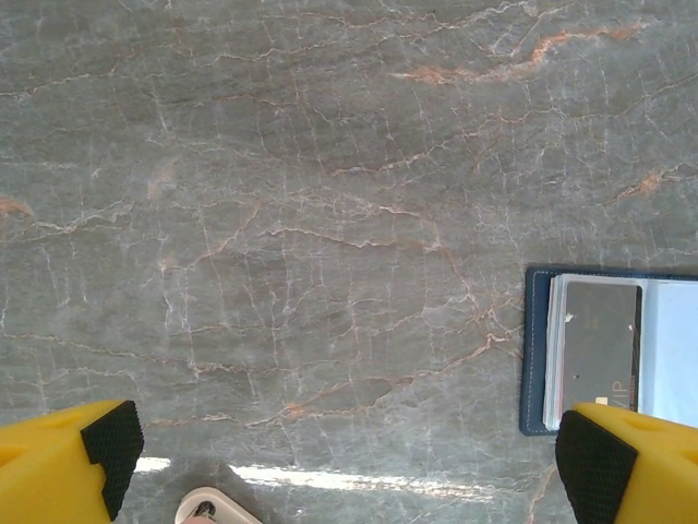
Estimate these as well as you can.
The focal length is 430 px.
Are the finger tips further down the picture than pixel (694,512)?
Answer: No.
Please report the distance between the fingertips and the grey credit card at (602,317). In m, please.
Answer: About 0.231 m.
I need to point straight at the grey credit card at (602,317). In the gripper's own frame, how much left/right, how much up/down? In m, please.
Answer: Right: 0.156 m, down: 0.072 m.
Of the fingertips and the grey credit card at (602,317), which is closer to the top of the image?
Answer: The grey credit card at (602,317).
